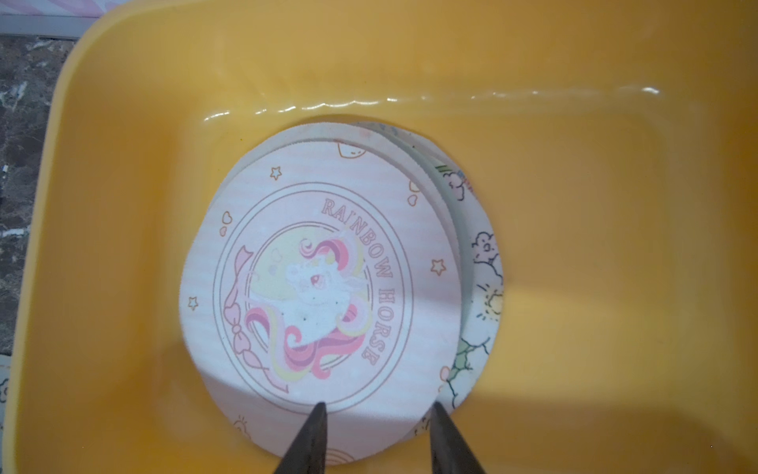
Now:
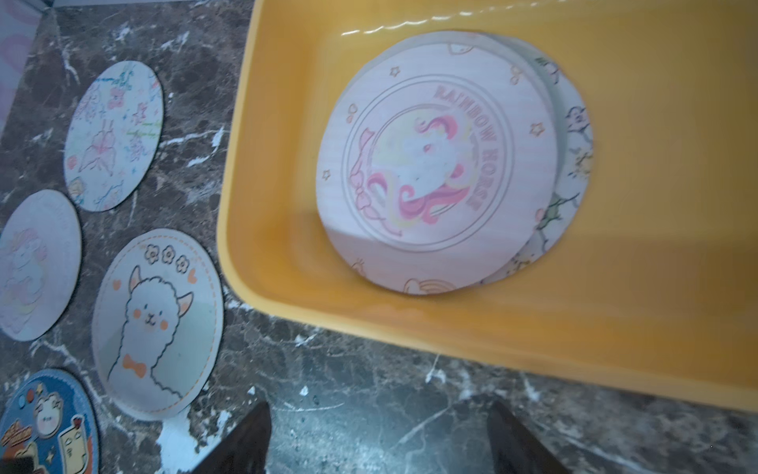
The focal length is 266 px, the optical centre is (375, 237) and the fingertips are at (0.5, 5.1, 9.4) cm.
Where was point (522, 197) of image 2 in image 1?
[424, 352]
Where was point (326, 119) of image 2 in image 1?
[196, 226]
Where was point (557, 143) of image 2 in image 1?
[460, 285]
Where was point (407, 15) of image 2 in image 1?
[294, 99]
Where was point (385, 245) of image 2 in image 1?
[270, 402]
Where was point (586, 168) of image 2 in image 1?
[496, 308]
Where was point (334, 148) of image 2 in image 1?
[203, 268]
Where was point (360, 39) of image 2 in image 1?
[238, 122]
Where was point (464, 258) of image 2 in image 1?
[362, 425]
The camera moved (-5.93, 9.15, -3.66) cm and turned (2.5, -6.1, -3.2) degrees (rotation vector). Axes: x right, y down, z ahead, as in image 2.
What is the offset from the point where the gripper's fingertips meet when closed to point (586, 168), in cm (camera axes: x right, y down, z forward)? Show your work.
In image 1: (496, 308)
Lens distortion: small
Corrected for the turn = (496, 308) rotated by (-2.5, 6.1, 3.2) degrees = (529, 333)
Disparity in y = 333 - 168 = 165 px
Pixels from centre = 333 - 237 = 96 px
Depth = (focal length * move down - pixels from centre * move ahead) / disparity = (266 * 9.15 - 96 * (-3.66)) / 165 = (2433.9 - (-351.36)) / 165 = 2785.26 / 165 = 16.9 cm
Right of the camera ~ 13.5 cm
Down from the camera ~ -4.0 cm
From the fingertips = (right, down, depth) - fingertips = (13.5, -4.0, 16.9) - (0.5, 5.1, 9.4) = (13.0, -9.1, 7.5) cm
Between the fingers? no
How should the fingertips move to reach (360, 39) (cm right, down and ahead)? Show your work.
In image 1: (238, 122)
Lens distortion: small, but non-square pixels can throw off triangulation
Depth ~ 23.5 cm
Right of the camera ~ -1.3 cm
Down from the camera ~ -16.3 cm
From the fingertips = (right, down, depth) - fingertips = (-1.3, -16.3, 23.5) - (0.5, 5.1, 9.4) = (-1.8, -21.4, 14.1) cm
Between the fingers? no
